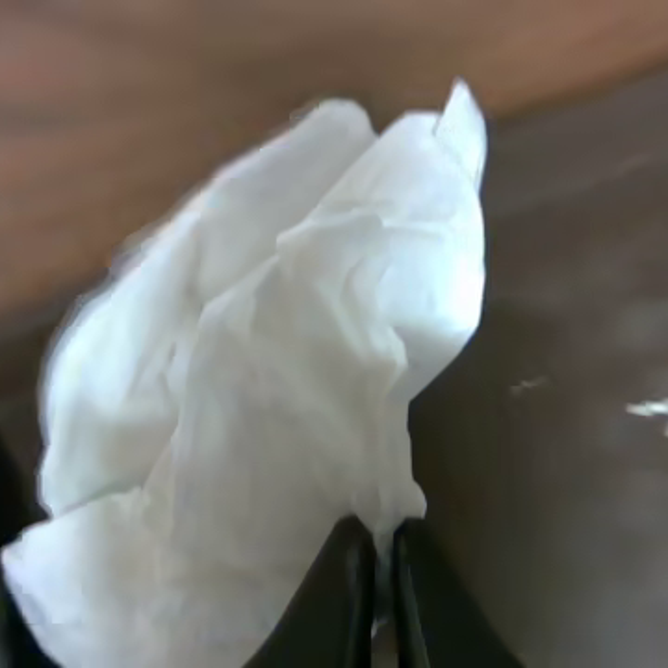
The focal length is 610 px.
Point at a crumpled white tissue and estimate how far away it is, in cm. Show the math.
Location: (269, 373)
Edges: (62, 333), (407, 404)
Span in the image = sqrt((407 - 62)**2 + (404 - 333)**2) = 352 px
Real span ~ 7.3 cm
Distance = focal length * real span / span in the image = 610 * 7.3 / 352 = 12.7 cm
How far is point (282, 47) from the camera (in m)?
0.17
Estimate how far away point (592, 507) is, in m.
0.13
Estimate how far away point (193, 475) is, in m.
0.12
